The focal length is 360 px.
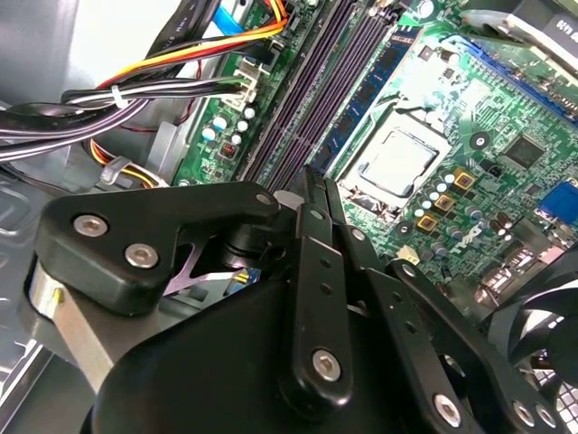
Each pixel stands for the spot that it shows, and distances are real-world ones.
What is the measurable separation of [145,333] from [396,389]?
0.051m

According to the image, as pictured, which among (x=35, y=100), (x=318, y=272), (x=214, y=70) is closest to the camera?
(x=318, y=272)

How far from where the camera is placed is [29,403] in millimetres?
187

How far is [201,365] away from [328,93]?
176 millimetres

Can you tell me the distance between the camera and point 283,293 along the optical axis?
0.283 ft

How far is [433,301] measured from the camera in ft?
0.356

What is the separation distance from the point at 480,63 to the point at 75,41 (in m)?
0.232

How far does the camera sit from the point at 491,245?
0.261 m

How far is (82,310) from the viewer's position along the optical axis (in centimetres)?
6.8

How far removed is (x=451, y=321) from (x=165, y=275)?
8.0cm

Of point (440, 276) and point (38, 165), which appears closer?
point (38, 165)

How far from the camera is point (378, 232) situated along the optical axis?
25.7 cm

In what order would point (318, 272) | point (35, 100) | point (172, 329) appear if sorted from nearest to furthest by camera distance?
point (172, 329) < point (318, 272) < point (35, 100)

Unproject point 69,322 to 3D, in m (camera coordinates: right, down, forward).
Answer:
(-0.044, 0.021, 0.071)

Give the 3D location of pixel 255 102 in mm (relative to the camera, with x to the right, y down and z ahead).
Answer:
(-19, -64, 203)

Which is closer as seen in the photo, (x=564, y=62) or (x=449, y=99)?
(x=564, y=62)

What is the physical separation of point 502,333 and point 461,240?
67mm

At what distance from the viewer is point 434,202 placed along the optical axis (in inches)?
9.45

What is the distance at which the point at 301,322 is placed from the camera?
0.229 feet

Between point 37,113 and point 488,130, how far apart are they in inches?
9.33

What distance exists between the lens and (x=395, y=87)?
0.202 m

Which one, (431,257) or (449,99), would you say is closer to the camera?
(449,99)

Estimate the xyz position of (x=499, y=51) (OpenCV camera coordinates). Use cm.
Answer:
(9.4, -7.3, 15.7)
